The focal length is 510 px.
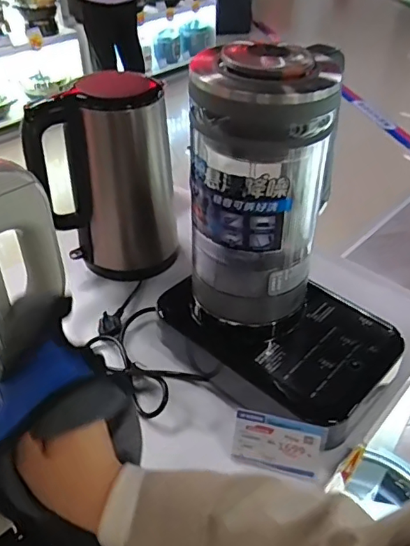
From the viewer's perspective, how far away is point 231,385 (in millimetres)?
614

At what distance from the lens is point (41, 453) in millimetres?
368

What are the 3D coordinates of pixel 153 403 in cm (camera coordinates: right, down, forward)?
(-6.4, 16.2, 63.4)

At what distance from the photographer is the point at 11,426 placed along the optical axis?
14.31 inches

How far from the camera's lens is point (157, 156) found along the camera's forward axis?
2.457 feet

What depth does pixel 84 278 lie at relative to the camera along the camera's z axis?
0.832 meters

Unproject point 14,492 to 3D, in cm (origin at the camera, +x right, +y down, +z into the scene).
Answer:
(-13.9, 16.1, 38.1)

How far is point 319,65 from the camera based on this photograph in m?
0.502

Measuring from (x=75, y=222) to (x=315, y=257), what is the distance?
399 mm

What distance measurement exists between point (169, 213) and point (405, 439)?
1.420m

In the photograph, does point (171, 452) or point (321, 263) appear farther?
point (321, 263)

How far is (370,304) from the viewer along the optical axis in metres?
0.819

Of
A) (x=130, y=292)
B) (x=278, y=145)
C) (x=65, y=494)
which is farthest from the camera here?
(x=130, y=292)

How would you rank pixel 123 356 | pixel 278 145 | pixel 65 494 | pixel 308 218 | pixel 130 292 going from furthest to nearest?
pixel 130 292 > pixel 123 356 > pixel 308 218 > pixel 278 145 > pixel 65 494

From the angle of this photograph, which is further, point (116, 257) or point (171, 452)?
point (116, 257)

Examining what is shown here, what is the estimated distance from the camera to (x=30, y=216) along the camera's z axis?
37.8 cm

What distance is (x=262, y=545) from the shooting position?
1.172 feet

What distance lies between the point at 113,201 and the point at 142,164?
0.236 feet

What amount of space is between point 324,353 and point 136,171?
370mm

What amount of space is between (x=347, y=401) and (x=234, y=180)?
0.286m

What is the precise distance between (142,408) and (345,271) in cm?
41.9

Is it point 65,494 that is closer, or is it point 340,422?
point 65,494

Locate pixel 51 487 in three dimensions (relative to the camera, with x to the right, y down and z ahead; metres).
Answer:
(-0.111, 0.155, 0.373)
